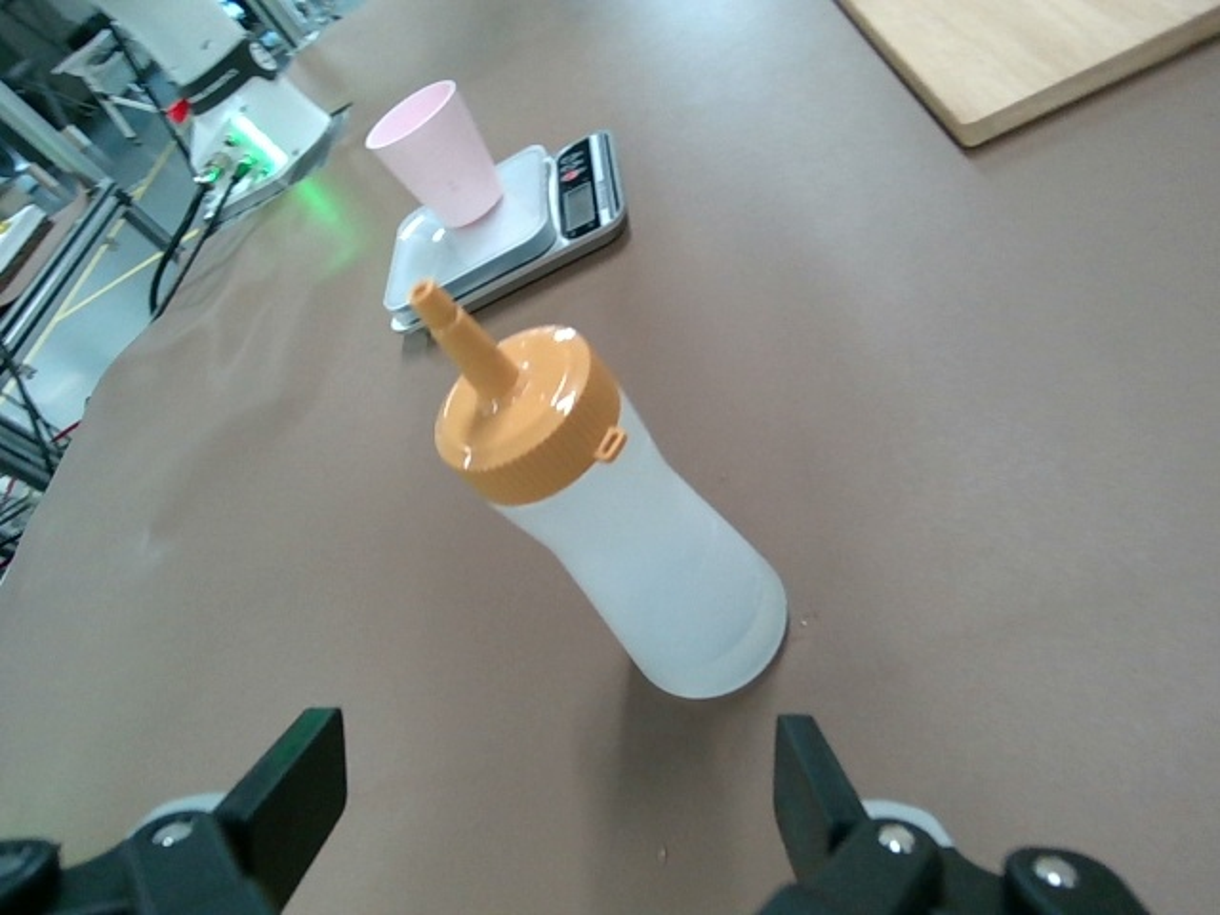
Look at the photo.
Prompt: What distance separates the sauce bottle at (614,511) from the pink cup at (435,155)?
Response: 40.3 centimeters

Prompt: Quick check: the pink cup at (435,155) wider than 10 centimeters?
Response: No

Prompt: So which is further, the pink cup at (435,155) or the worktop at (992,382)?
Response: The pink cup

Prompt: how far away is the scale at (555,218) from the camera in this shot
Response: 54.7 centimeters

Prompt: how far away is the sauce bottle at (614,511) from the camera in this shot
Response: 21.5 centimeters

